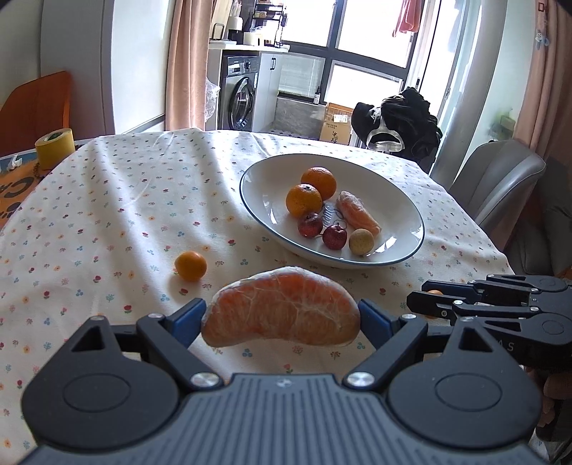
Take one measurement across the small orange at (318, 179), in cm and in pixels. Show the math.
Real span ≈ 4.2 cm
Endpoints: (307, 170), (334, 192)
Span in the image = √((334 − 307)² + (192 − 170)²) = 35 px
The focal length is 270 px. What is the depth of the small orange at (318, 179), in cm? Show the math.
Depth = focal length × real span ÷ span in the image = 270 × 4.2 ÷ 35 = 32.4 cm
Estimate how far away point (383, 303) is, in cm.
22.5
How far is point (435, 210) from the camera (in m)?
0.378
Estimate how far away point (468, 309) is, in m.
0.145
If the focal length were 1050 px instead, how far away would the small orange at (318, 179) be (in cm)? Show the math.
Depth = focal length × real span ÷ span in the image = 1050 × 4.2 ÷ 35 = 126.0 cm
